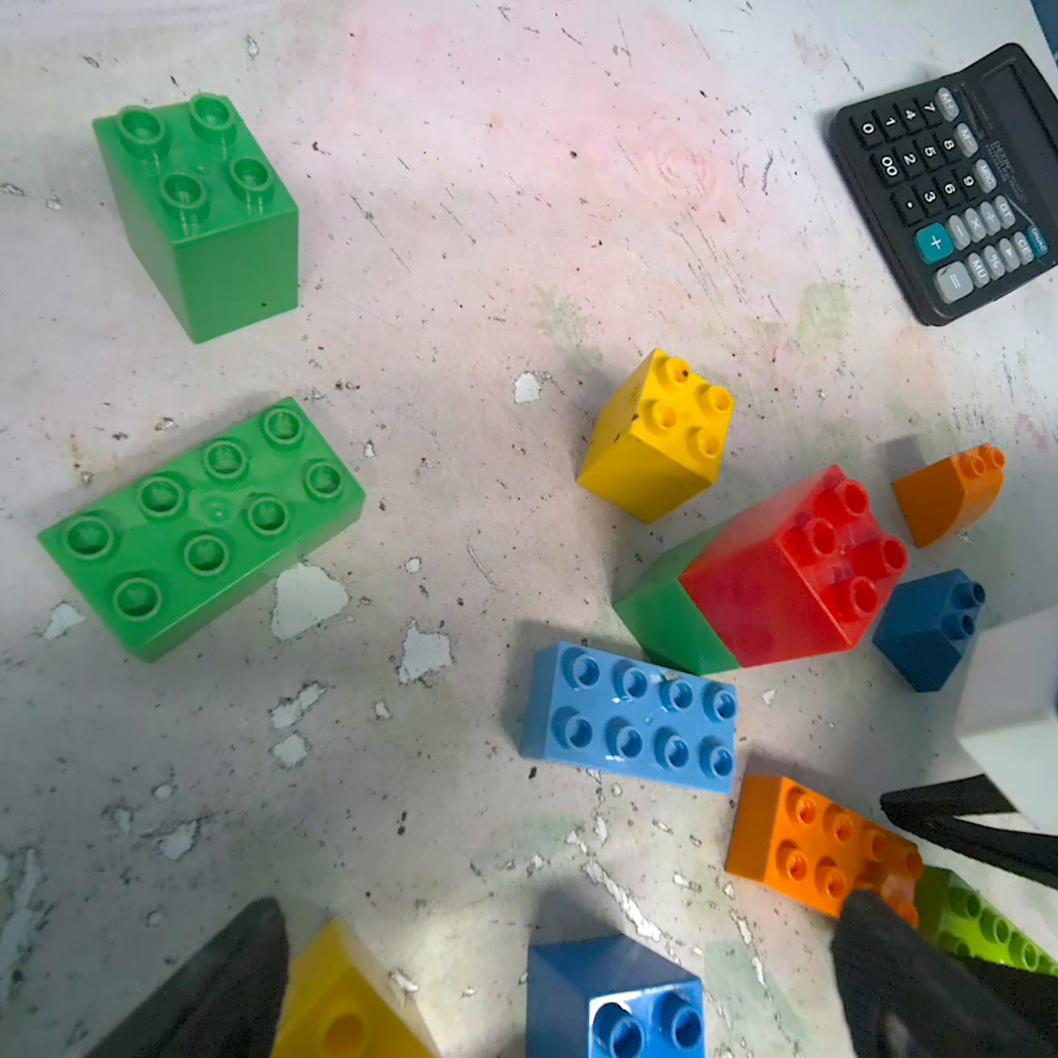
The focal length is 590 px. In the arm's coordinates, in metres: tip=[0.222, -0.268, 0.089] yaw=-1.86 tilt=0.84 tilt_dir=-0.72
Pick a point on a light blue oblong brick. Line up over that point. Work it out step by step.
Light blue oblong brick: at (627, 719)
Going straight down, the gripper lands at: (440, 838)
Offset right in the picture ≈ 0.047 m
Offset up in the picture ≈ 0.030 m
Picture right, in the arm's axes = (cos(yaw), sin(yaw)) = (cos(-1.86), sin(-1.86)) = (-0.285, -0.958)
Picture up, in the arm's axes = (-sin(yaw), cos(yaw)) = (0.958, -0.285)
Move = offset right · picture right + offset up · picture up = 0.047 · (-0.285, -0.958) + 0.030 · (0.958, -0.285) = (0.015, -0.054) m
New position = tip + move = (0.222, -0.268) + (0.015, -0.054) = (0.237, -0.322) m
Distance to move = √(0.015² + (-0.054)²) = 0.056 m
Lined up before the move (within 0.02 m)? 0.056 ≥ 0.02, so no
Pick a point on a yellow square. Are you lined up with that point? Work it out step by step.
Yellow square: at (658, 436)
Going straight down, the gripper lands at: (440, 838)
Offset right in the picture ≈ 0.050 m
Offset up in the picture ≈ 0.106 m
Picture right, in the arm's axes = (cos(yaw), sin(yaw)) = (cos(-1.86), sin(-1.86)) = (-0.285, -0.958)
Picture up, in the arm's axes = (-sin(yaw), cos(yaw)) = (0.958, -0.285)
Move = offset right · picture right + offset up · picture up = 0.050 · (-0.285, -0.958) + 0.106 · (0.958, -0.285) = (0.087, -0.078) m
New position = tip + move = (0.222, -0.268) + (0.087, -0.078) = (0.309, -0.346) m
Distance to move = √(0.087² + (-0.078)²) = 0.117 m
Lined up (within 0.02 m)? 0.117 ≥ 0.02, so no
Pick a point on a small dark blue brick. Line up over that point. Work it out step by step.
Small dark blue brick: at (613, 998)
Going straight down, the gripper lands at: (440, 838)
Offset right in the picture ≈ 0.032 m
Offset up in the picture ≈ -0.029 m
Picture right, in the arm's axes = (cos(yaw), sin(yaw)) = (cos(-1.86), sin(-1.86)) = (-0.285, -0.958)
Picture up, in the arm's axes = (-sin(yaw), cos(yaw)) = (0.958, -0.285)
Move = offset right · picture right + offset up · picture up = 0.032 · (-0.285, -0.958) + (-0.029) · (0.958, -0.285) = (-0.037, -0.022) m
New position = tip + move = (0.222, -0.268) + (-0.037, -0.022) = (0.185, -0.290) m
Distance to move = √((-0.037)² + (-0.022)²) = 0.043 m
Lined up before the move (within 0.02 m)? 0.043 ≥ 0.02, so no
